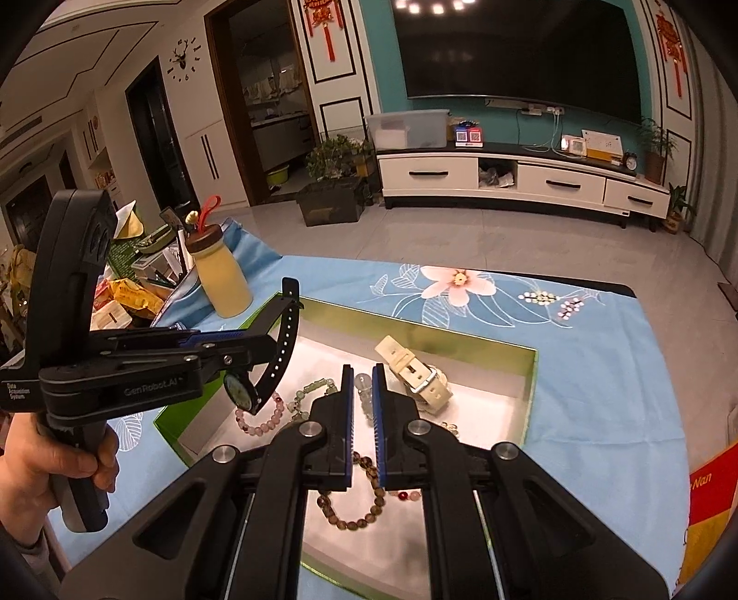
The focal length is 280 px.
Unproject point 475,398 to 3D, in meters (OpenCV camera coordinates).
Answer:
(0.105, 0.093, 0.243)

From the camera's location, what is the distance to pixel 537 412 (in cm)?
21.6

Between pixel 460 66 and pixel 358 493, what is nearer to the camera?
pixel 358 493

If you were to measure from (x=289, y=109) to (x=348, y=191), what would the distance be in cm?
277.0

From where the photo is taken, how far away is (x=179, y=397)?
0.103 m

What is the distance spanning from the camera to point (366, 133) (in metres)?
1.735

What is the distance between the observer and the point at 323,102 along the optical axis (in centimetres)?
165.8

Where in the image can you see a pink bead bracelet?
(261, 423)

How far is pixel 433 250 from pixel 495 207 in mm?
619

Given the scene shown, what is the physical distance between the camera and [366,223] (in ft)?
5.529

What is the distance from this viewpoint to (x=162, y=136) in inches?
99.34

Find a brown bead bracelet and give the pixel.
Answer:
(358, 503)

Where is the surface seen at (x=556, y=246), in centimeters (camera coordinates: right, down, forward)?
(99.5, -28.1, 120.8)

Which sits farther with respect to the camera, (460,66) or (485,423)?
(460,66)

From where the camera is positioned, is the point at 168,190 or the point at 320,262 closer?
the point at 320,262

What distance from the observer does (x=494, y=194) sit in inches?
57.91

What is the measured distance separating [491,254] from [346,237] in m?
0.790

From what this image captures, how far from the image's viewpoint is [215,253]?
36.8cm

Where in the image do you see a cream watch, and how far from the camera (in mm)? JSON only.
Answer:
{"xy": [415, 374], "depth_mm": 214}

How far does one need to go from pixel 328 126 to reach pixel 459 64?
3.370 ft
